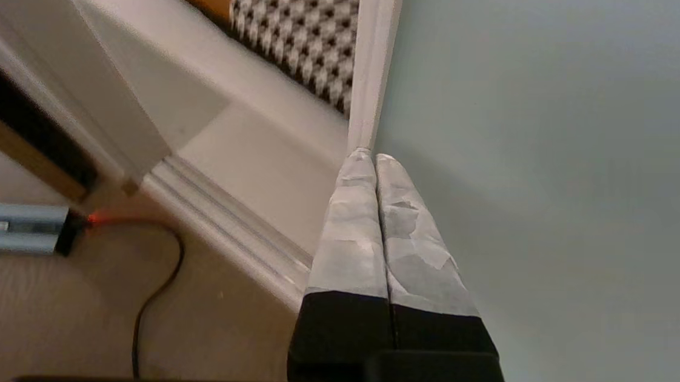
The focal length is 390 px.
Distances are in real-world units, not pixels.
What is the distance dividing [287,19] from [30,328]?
92.3cm

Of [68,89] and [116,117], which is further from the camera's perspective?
[116,117]

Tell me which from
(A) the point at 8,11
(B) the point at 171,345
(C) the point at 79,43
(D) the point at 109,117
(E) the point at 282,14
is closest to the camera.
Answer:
(E) the point at 282,14

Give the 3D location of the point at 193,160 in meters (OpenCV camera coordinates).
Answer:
(-0.365, -0.077, 0.962)

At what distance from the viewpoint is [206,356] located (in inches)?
33.69

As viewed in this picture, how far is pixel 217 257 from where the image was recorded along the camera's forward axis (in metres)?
0.958

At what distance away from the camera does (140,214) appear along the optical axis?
100.0 cm

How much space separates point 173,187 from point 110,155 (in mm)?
166

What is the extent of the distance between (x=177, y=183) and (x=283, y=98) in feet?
2.075

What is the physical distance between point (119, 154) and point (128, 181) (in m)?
0.120

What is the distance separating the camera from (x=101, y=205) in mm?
1004

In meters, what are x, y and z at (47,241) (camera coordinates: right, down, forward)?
(-0.691, 0.120, 0.902)

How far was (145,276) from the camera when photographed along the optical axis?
0.925m

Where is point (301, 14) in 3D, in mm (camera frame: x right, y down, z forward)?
(-40, -181, 393)

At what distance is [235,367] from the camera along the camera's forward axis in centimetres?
84.9

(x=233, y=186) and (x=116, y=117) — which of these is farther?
(x=233, y=186)

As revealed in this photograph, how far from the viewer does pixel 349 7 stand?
1.270 ft

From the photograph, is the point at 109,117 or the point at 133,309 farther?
the point at 133,309

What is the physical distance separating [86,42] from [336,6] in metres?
0.475

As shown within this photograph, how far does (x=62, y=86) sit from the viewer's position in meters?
0.639

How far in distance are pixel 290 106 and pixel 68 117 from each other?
20.26 inches

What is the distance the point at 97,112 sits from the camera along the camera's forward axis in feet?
2.367

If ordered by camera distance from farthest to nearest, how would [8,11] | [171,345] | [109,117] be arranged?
1. [171,345]
2. [109,117]
3. [8,11]
